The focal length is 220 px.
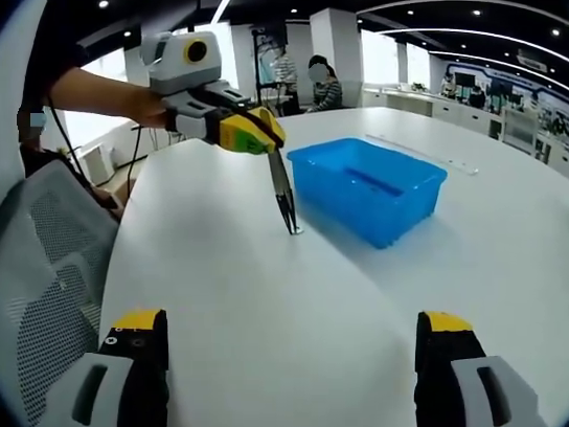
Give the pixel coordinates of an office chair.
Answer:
(47, 243)

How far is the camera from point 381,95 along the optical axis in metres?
2.650

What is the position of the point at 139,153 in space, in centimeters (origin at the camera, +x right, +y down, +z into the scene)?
(-290.7, -119.6, 361.1)

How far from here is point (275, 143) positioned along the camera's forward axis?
0.171 metres

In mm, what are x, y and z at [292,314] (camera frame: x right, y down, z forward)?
(5, 72, 147)

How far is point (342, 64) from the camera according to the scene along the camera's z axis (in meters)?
3.467

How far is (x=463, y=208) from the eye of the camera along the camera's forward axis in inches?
8.65

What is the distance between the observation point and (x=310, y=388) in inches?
3.88

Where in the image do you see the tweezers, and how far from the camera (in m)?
(283,195), 0.194 m

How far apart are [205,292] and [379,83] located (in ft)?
19.125

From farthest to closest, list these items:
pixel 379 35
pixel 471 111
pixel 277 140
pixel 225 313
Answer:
pixel 379 35, pixel 471 111, pixel 277 140, pixel 225 313

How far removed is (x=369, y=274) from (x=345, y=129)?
529 mm

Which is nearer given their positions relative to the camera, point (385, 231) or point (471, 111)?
point (385, 231)

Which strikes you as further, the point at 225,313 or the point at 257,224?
the point at 257,224

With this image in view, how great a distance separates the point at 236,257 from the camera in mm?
204

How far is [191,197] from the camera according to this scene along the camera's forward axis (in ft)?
1.073

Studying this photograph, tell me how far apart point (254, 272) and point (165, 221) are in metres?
0.169

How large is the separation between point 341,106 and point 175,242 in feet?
7.310

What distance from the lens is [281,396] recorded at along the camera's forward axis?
9.6 cm

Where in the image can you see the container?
(371, 183)
